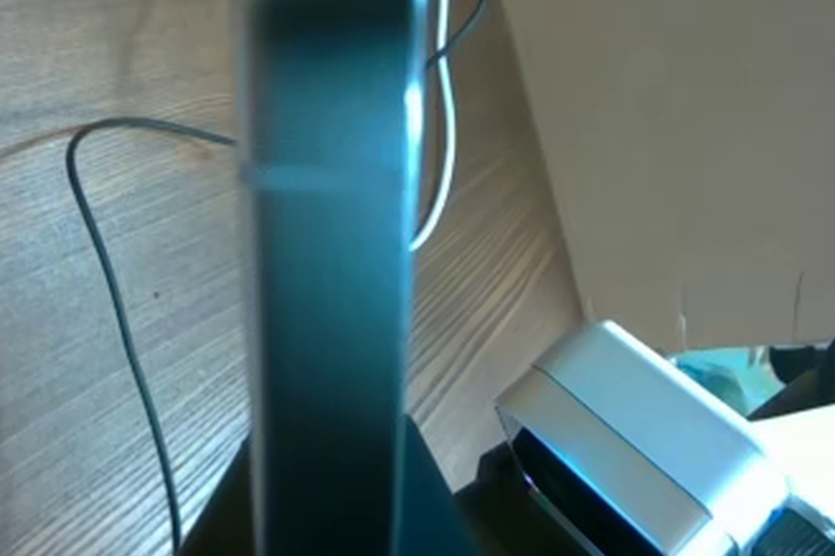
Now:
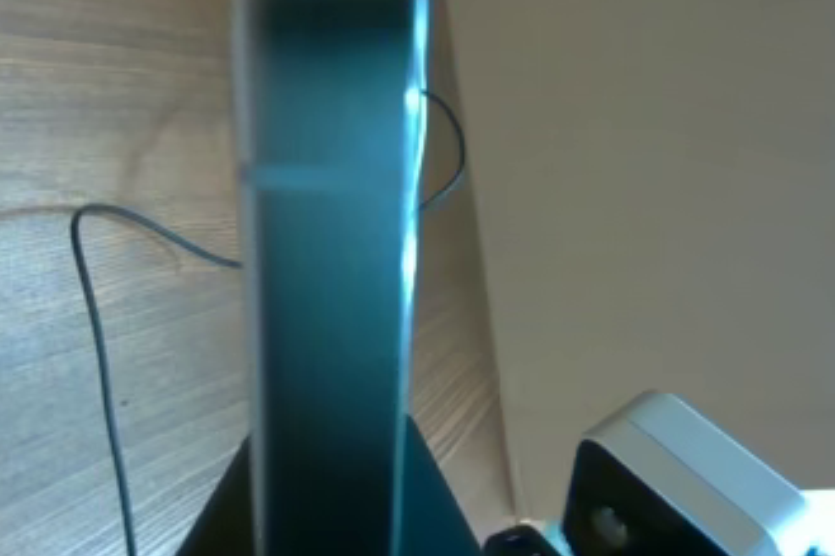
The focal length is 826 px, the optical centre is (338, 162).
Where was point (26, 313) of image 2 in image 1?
[31, 216]
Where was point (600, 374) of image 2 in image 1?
[666, 203]
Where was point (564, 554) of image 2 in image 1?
moved
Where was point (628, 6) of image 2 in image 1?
out of view
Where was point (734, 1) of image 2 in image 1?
out of view
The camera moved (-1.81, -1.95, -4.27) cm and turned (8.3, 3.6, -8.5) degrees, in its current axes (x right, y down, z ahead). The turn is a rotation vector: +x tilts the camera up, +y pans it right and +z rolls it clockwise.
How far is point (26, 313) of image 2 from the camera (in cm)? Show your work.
In image 1: (31, 216)
Lens distortion: small
With the camera's turn undone = (31, 216) rotated by (-8.3, -3.6, 8.5) degrees = (-49, 288)
Disparity in x = -49 − 26 = -75 px
Pixels from centre = -49 − 338 = -387 px
Depth = (focal length × move right − pixels from centre × move ahead) / disparity = (826 × (-1.81) − (-387) × (-4.27)) / (-75) = (-1495.06 − 1652.49) / (-75) = -3147.55 / (-75) = 42.0 cm
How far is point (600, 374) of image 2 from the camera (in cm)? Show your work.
In image 1: (666, 203)
Lens distortion: small
With the camera's turn undone = (666, 203) rotated by (-8.3, -3.6, 8.5) degrees = (595, 367)
Disparity in y = 367 − 374 = -7 px, too small to triangulate
Depth ≈ 92.3 cm
